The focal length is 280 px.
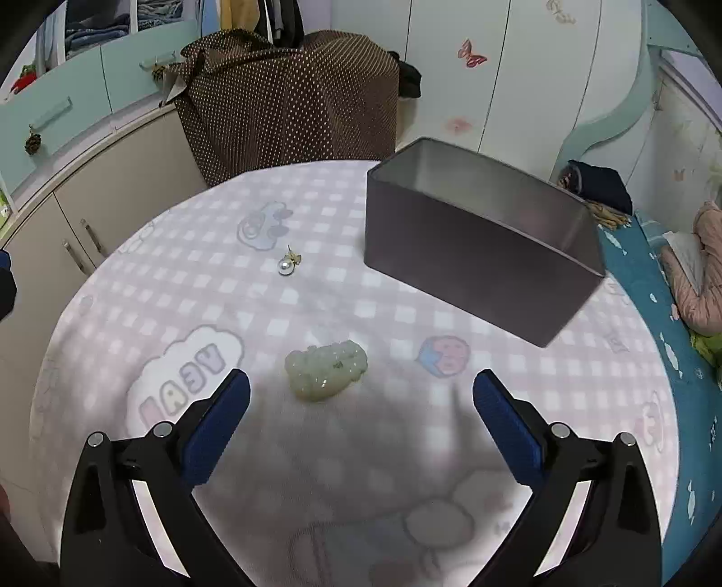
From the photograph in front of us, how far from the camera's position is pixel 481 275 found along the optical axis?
5.68 inches

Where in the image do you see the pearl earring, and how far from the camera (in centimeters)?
(286, 267), 19.0 centimeters

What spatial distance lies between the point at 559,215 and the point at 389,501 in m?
0.220

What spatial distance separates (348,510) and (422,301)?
0.128 m

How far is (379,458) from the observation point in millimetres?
114

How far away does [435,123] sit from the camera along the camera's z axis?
1062 millimetres

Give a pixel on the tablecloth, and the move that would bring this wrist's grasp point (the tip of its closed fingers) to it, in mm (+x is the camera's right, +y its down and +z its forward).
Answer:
(316, 289), offset (-30, -40, 50)

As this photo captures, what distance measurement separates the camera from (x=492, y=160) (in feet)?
0.569

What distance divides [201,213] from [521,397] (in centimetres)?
30.4

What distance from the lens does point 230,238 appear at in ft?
0.694

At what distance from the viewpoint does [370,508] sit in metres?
0.098

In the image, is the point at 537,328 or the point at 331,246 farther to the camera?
the point at 331,246

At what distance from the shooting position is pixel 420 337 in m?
0.158

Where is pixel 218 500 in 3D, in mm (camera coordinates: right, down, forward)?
(-69, 100, 94)

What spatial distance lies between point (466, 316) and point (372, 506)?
0.123 meters

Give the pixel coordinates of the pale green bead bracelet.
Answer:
(326, 370)

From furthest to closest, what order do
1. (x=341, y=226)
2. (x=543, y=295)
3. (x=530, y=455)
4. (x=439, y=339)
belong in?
1. (x=341, y=226)
2. (x=439, y=339)
3. (x=543, y=295)
4. (x=530, y=455)

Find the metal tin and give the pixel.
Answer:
(478, 266)

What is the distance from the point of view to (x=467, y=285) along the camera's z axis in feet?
0.509

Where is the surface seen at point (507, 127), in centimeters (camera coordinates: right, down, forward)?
(64.4, -73.3, 93.8)

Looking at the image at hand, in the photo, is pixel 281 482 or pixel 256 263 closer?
pixel 281 482
